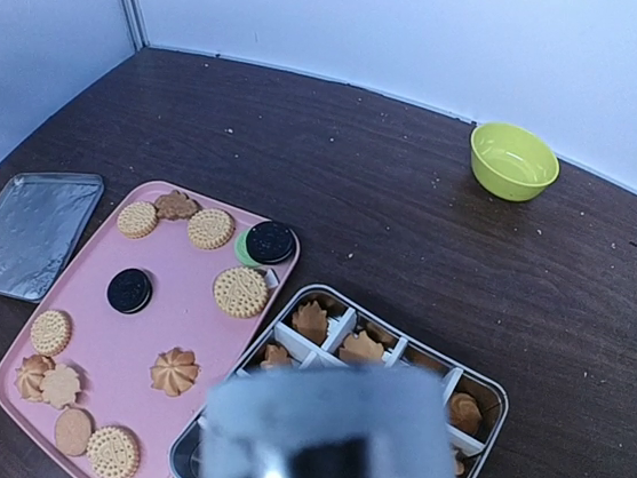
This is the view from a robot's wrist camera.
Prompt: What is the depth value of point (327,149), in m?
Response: 0.477 metres

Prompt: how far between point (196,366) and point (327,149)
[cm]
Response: 30.1 centimetres

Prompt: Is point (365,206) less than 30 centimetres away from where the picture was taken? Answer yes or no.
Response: no

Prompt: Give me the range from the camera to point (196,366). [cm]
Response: 30.8 centimetres

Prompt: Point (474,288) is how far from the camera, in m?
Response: 0.357 metres

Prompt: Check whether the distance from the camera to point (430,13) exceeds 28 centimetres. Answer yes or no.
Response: yes

